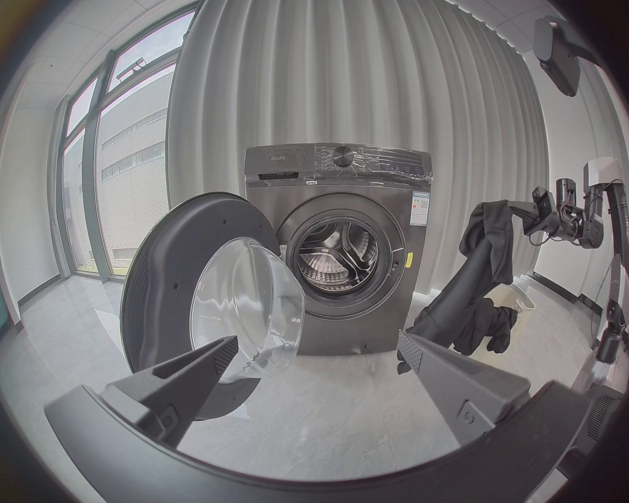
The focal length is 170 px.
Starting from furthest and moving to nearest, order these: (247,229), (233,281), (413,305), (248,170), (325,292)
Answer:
(413,305), (325,292), (248,170), (247,229), (233,281)

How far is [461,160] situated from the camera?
813mm

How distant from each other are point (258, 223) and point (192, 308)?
0.230 metres

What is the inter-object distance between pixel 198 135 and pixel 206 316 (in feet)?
3.283

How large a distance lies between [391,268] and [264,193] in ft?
1.576

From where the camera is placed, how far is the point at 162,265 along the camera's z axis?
0.151m

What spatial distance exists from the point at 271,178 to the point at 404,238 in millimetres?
455

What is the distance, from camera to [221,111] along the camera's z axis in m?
0.684

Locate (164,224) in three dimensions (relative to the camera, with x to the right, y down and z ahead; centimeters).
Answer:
(-18.5, -3.3, 16.8)

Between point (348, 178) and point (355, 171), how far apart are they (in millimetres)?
28

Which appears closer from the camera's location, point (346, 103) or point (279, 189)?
point (279, 189)

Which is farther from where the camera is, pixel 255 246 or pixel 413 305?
pixel 413 305

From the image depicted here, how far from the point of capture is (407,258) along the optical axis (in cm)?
53.8

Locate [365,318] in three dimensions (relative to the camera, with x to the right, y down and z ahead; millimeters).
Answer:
(198, 258, 618)

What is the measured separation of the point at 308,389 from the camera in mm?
548

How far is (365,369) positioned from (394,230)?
0.585m

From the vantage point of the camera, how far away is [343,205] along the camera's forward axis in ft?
1.625

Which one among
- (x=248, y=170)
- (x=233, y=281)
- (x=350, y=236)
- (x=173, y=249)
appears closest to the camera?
(x=173, y=249)

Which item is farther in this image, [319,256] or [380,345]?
[319,256]

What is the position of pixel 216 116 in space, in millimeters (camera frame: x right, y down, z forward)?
(-526, -727, 691)

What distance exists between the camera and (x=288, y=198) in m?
0.487

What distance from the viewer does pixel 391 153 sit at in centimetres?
43.6

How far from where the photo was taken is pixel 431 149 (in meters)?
0.828
